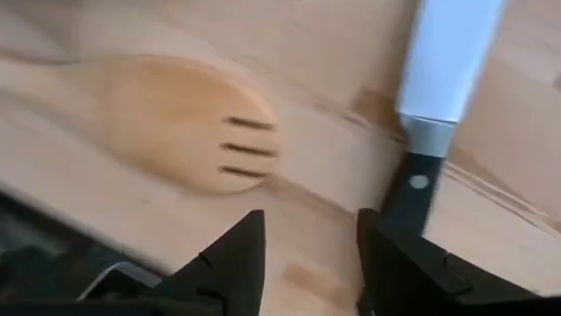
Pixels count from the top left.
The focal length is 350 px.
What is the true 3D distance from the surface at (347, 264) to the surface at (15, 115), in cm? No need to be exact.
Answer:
20 cm
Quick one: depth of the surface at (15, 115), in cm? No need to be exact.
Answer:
Estimated at 19 cm.
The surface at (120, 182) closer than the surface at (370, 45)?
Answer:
no
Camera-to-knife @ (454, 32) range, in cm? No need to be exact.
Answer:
12 cm or so.
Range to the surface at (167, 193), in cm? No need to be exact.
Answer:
That's 19 cm.
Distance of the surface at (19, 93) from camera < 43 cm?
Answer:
yes
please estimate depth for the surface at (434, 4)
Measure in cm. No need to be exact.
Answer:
Its depth is about 12 cm.
